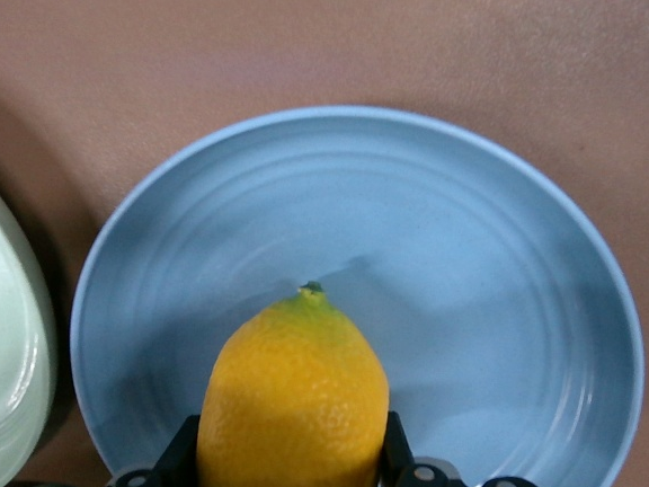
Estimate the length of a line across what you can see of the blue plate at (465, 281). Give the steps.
Actual size ≈ 17.6 cm
Edges: (83, 273), (641, 332)
Size in pixels = sqrt((641 - 83)^2 + (332 - 273)^2) = 561 px
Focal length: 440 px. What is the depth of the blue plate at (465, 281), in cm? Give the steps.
Depth = focal length * actual size / size in pixels = 440 * 17.6 / 561 = 13.8 cm
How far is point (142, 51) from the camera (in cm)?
14.4
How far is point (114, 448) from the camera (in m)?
0.167
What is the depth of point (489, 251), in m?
0.143
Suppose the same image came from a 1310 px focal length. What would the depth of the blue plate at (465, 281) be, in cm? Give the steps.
Depth = focal length * actual size / size in pixels = 1310 * 17.6 / 561 = 41.1 cm
